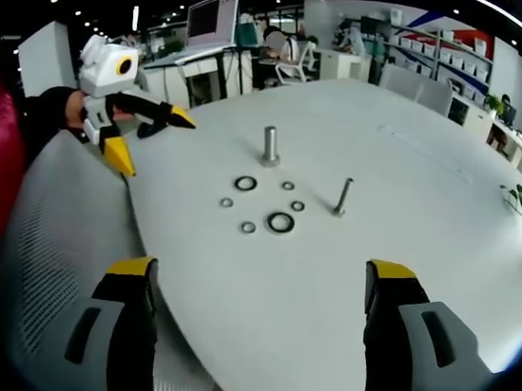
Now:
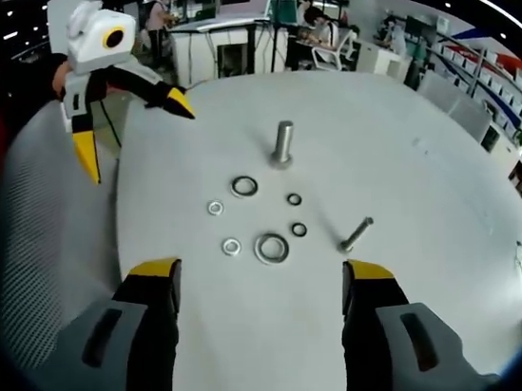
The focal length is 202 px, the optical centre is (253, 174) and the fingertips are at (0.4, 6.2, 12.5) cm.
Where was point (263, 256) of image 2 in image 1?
[274, 230]
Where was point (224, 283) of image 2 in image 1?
[248, 255]
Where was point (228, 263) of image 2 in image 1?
[247, 240]
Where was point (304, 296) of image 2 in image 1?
[315, 253]
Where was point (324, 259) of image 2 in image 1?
[323, 223]
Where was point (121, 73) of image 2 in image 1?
[128, 98]
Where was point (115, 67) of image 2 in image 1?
[123, 93]
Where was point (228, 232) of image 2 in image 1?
[242, 218]
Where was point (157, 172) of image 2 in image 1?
[168, 184]
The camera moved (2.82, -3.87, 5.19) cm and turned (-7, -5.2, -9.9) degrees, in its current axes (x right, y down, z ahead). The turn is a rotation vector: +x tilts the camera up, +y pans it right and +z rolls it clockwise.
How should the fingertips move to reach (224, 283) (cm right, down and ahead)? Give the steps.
Match in image 1: (248, 255)
Lens distortion: too large to triangulate
Depth ≈ 16.9 cm
Right of the camera ≈ -2.7 cm
Down from the camera ≈ 10.2 cm
Offset = (right, down, depth) − fingertips = (-2.7, 10.2, 16.9) − (0.4, 6.2, 12.5) = (-3.1, 4.0, 4.4) cm
Between the fingers? no
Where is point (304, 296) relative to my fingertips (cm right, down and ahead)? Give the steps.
Match in image 1: (315, 253)
Lens distortion: too large to triangulate
Depth ≈ 16.0 cm
Right of the camera ≈ 4.8 cm
Down from the camera ≈ 11.4 cm
Offset = (right, down, depth) − fingertips = (4.8, 11.4, 16.0) − (0.4, 6.2, 12.5) = (4.4, 5.2, 3.5) cm
Between the fingers? no
